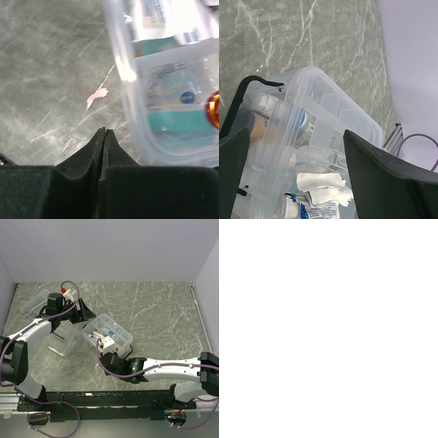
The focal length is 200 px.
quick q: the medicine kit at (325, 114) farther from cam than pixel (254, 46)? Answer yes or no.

no

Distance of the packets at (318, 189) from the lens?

21.1cm

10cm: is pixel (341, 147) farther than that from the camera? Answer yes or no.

yes

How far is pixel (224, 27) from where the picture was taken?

24.0cm

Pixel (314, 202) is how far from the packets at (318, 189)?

1.5cm

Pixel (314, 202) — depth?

20.0cm

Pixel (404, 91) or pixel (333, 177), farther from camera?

pixel (404, 91)

